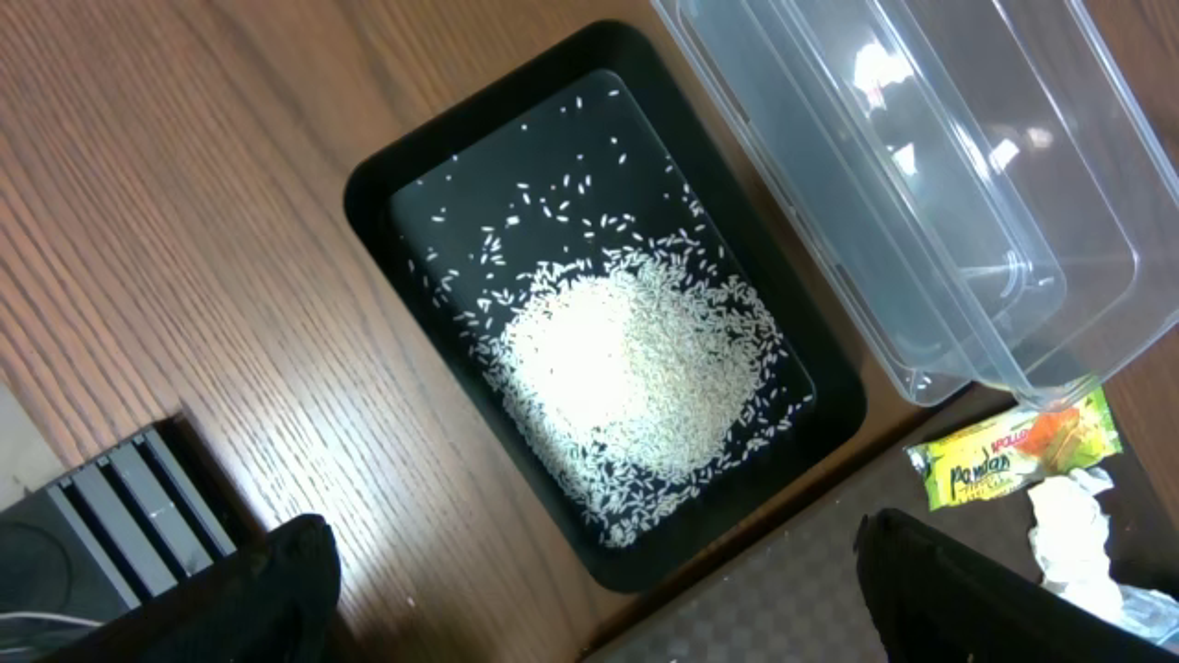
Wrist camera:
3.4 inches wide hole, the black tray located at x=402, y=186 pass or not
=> Nope
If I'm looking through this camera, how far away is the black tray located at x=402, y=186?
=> 33.6 centimetres
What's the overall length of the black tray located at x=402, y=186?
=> 28.8 centimetres
